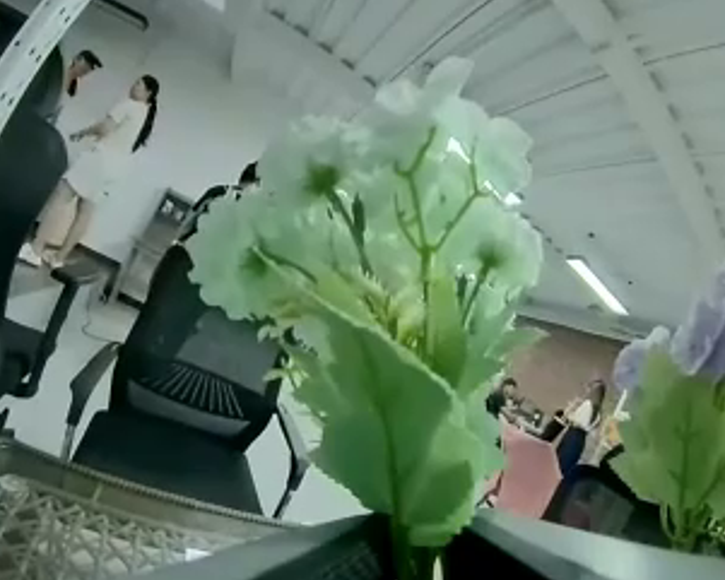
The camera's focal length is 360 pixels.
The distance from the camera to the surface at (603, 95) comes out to 185 cm.
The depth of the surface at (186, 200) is 359 cm.
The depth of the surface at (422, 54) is 243 cm.
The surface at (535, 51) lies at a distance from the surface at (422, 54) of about 85 cm.
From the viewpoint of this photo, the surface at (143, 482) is 74 cm away.
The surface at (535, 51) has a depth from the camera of 188 cm.
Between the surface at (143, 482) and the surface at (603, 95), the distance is 281 cm.
